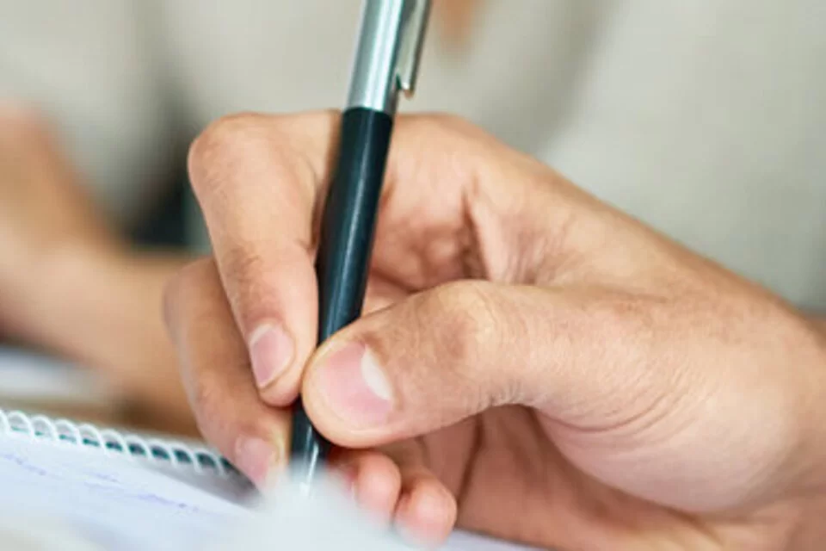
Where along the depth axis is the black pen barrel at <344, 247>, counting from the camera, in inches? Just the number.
9.2
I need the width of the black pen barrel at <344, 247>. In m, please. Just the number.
0.009
